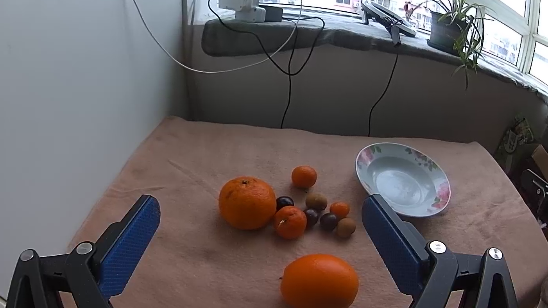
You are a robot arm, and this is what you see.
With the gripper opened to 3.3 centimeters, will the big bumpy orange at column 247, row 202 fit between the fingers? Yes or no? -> no
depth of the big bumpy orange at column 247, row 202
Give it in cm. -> 27.0 centimeters
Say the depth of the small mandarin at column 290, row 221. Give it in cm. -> 26.7 centimeters
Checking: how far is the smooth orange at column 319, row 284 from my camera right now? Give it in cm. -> 17.2 centimeters
